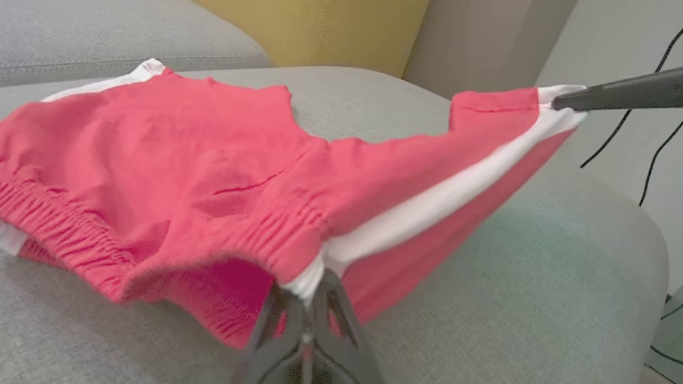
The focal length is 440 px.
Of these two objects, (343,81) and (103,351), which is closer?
(103,351)

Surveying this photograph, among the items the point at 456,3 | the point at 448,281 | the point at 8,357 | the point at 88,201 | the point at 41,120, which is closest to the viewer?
the point at 8,357

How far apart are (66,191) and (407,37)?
801 millimetres

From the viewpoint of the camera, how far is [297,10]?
759 millimetres

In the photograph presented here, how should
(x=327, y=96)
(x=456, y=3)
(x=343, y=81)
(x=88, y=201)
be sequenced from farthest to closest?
(x=456, y=3)
(x=343, y=81)
(x=327, y=96)
(x=88, y=201)

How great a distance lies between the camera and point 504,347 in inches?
10.00

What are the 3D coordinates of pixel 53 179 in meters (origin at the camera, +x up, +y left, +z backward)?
(0.006, 0.131, -0.189)

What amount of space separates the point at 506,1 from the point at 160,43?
1.898ft

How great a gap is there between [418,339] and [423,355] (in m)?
0.010

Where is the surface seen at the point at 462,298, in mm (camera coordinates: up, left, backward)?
(-68, -76, -275)

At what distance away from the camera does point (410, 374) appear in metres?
0.211

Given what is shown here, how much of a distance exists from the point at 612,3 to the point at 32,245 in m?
1.063

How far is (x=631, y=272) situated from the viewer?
377 millimetres

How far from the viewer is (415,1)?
33.11 inches

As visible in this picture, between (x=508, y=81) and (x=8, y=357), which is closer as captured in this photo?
(x=8, y=357)

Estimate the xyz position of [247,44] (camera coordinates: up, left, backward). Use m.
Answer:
(0.223, 0.144, -0.685)

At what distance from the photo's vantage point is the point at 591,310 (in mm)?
317

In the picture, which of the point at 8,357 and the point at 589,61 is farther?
the point at 589,61

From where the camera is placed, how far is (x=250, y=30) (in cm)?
80.1

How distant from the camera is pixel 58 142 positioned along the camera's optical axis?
21.5 cm

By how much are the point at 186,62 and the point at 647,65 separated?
2.850 feet

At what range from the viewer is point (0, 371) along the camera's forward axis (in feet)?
0.462

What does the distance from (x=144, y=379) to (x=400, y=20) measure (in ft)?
2.641
